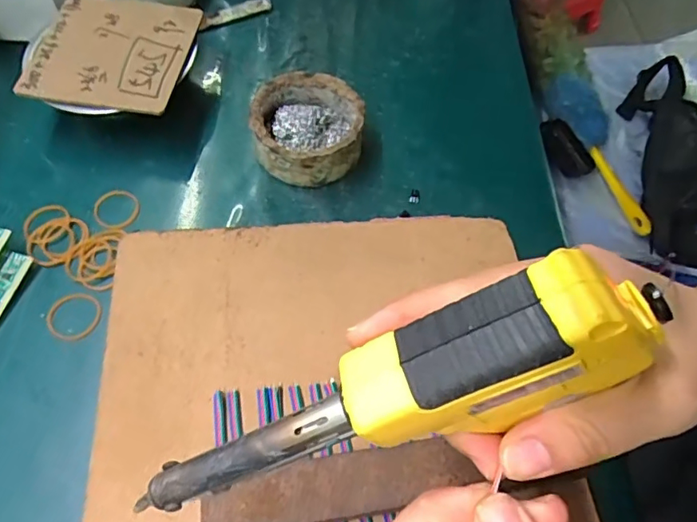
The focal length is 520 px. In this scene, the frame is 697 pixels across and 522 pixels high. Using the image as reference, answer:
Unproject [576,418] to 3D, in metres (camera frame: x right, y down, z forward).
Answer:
(0.071, 0.049, 0.162)

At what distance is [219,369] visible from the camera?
30.2 centimetres

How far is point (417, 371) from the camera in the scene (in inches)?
5.79

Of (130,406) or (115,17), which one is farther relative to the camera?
(115,17)

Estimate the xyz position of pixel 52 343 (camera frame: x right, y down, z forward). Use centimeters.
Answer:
(-18.7, 5.2, 32.6)

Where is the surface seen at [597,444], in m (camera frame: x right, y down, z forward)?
(0.076, 0.056, 0.160)

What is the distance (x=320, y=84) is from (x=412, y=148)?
0.09m

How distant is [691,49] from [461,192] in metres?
0.86

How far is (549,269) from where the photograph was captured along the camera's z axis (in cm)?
14.0

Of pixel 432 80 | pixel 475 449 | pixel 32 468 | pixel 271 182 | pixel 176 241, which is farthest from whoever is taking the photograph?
pixel 432 80

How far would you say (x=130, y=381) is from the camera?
298 mm

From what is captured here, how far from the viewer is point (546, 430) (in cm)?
16.5

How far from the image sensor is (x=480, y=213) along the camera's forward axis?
384 mm

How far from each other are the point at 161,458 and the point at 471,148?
0.34 meters

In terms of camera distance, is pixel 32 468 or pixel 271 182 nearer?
pixel 32 468

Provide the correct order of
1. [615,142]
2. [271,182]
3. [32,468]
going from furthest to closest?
[615,142] → [271,182] → [32,468]

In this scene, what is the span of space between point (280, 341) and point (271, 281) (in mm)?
43

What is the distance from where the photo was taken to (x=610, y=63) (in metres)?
1.02

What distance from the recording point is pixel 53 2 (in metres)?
0.44

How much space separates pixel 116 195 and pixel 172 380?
0.533ft

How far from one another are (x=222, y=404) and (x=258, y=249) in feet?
0.34

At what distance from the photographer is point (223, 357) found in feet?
1.00

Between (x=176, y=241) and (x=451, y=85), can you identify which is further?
(x=451, y=85)
